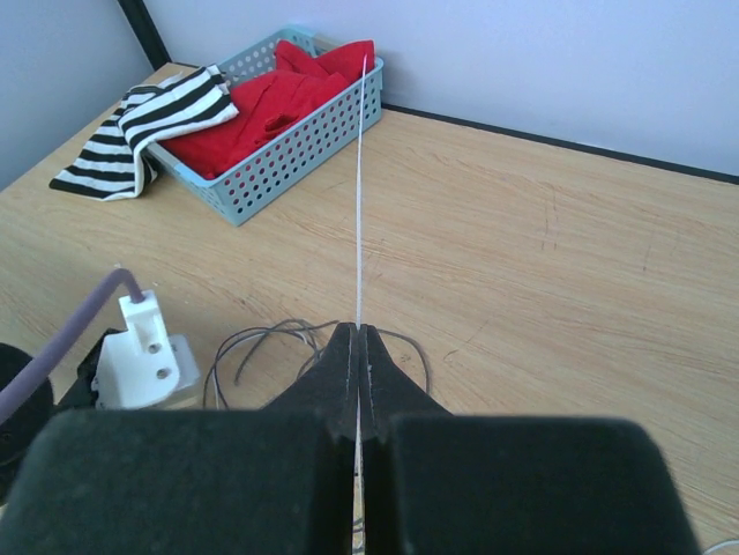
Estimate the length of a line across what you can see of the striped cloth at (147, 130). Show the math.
Actual size ≈ 27.1 cm
Opposite edges: (72, 192), (219, 72)
Apparent size = √((219 - 72)² + (192 - 72)²) = 190 px
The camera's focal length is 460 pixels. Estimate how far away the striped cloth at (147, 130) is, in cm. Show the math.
Distance = focal length · actual size / apparent size = 460 · 27.1 / 190 = 65.6 cm
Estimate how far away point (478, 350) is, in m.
0.43
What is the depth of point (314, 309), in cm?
48.3
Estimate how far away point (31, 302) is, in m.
0.54
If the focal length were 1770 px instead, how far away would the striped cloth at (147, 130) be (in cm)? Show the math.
Distance = focal length · actual size / apparent size = 1770 · 27.1 / 190 = 252.5 cm
